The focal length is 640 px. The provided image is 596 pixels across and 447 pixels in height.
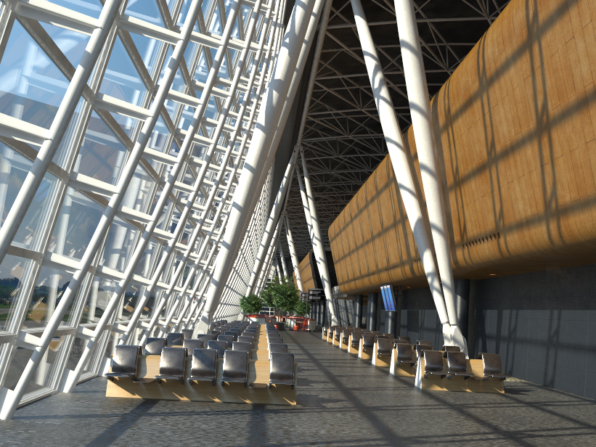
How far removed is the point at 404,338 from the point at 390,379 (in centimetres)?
768

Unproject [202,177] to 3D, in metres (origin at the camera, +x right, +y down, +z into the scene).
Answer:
(-2.09, -0.99, 14.15)

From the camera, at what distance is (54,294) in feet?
31.5

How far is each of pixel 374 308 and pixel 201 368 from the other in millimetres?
30096

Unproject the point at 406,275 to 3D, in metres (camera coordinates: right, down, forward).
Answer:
(4.35, 2.10, 25.72)

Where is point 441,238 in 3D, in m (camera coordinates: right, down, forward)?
(4.15, 0.44, 18.58)

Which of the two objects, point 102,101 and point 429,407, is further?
point 429,407

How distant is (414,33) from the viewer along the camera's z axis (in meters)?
18.1

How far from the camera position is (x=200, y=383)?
10809mm

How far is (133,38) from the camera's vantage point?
999 centimetres

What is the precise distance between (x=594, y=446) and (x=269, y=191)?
44972mm

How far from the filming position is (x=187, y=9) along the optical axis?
41.6ft

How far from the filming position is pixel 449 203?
61.2 ft

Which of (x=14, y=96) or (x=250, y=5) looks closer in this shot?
(x=14, y=96)

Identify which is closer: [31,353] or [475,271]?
[31,353]

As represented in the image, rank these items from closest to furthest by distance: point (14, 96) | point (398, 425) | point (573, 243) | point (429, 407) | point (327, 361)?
1. point (14, 96)
2. point (398, 425)
3. point (429, 407)
4. point (573, 243)
5. point (327, 361)

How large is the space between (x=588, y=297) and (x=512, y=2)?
663cm

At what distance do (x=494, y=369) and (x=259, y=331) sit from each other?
13215 mm

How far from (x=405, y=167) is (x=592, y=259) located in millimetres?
8579

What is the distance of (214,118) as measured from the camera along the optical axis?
19462 millimetres

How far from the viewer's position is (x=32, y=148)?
7.26 metres

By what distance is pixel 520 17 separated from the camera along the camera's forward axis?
12.7m

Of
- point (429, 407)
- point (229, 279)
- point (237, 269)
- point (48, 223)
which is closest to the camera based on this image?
point (48, 223)
